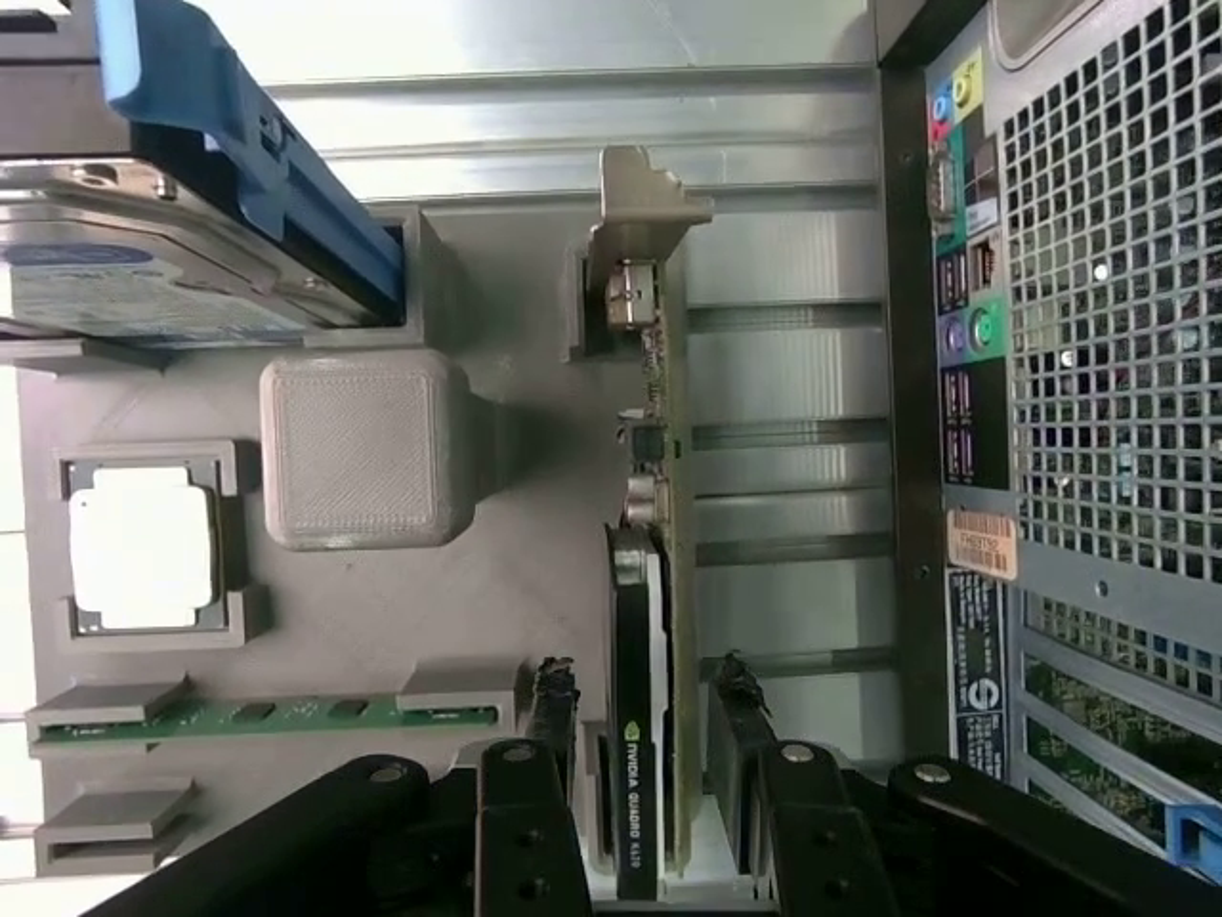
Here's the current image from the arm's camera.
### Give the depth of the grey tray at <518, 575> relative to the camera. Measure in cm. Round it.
25

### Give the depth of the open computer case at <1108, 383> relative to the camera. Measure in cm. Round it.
17

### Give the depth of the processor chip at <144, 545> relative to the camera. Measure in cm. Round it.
23

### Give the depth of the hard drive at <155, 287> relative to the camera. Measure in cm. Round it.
16

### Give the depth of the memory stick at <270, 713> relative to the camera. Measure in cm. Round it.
23

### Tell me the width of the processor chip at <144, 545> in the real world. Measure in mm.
44

